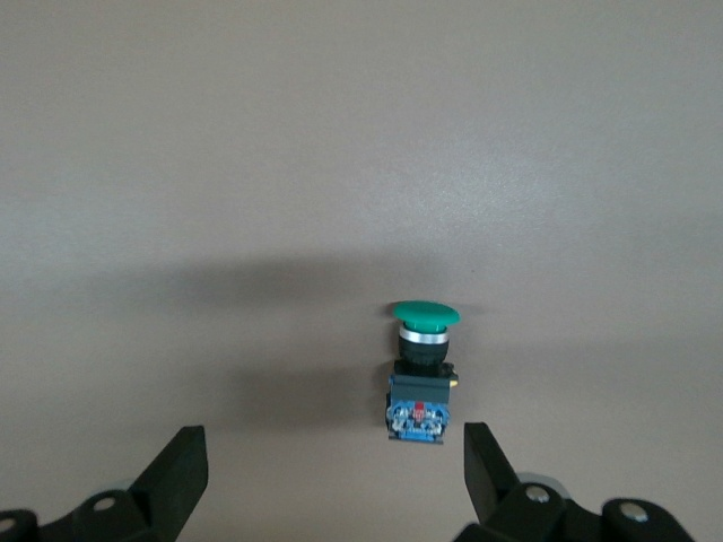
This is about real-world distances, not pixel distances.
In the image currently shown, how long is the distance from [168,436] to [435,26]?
0.305 metres

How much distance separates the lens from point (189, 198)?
269mm

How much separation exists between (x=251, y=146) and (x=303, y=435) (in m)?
0.185

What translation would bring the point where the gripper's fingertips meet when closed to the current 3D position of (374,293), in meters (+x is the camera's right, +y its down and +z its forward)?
(0.017, -0.047, 0.107)

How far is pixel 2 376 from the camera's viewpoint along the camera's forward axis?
28.6 centimetres

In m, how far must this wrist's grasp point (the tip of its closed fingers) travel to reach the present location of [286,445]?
0.135

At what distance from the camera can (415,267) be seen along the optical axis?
0.268m

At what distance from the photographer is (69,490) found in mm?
292

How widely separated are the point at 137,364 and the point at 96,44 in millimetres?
199

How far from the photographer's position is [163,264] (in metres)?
0.274

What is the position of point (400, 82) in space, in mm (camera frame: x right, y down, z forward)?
(21, -112, 257)

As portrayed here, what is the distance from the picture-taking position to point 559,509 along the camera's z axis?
99 mm

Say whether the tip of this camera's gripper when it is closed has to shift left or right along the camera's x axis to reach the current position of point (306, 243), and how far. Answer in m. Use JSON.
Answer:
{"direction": "left", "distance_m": 0.024}

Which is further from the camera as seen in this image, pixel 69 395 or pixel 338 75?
pixel 69 395

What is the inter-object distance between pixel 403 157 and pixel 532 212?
84mm

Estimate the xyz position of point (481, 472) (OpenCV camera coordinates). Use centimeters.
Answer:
(3.4, 5.7, 12.5)

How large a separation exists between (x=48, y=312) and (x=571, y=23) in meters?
0.367

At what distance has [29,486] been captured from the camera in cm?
29.2

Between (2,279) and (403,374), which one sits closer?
(403,374)

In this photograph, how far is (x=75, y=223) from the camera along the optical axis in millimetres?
274

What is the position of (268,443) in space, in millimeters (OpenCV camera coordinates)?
(-62, 111, 283)

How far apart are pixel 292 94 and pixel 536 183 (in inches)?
6.10

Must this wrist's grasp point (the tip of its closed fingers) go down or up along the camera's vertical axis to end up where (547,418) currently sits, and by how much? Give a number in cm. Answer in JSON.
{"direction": "down", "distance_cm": 3.2}

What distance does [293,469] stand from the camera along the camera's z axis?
0.931 feet

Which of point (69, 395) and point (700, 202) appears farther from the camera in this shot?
point (69, 395)
